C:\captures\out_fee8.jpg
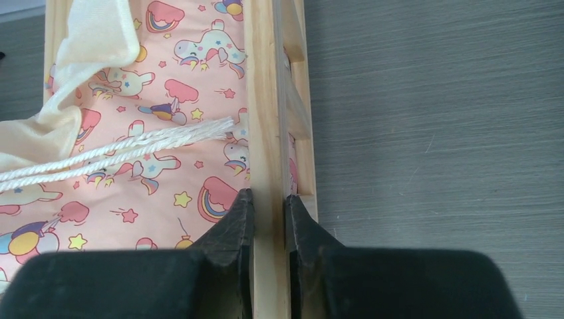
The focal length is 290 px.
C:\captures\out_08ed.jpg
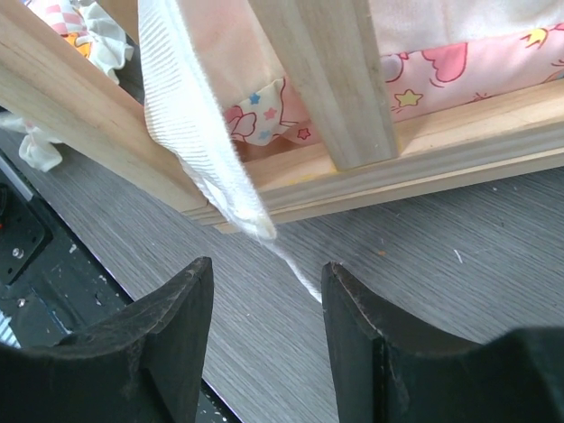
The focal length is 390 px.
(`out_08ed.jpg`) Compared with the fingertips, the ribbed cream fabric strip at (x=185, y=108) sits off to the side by 21 millimetres left.
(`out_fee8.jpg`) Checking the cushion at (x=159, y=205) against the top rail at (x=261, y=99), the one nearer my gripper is the top rail.
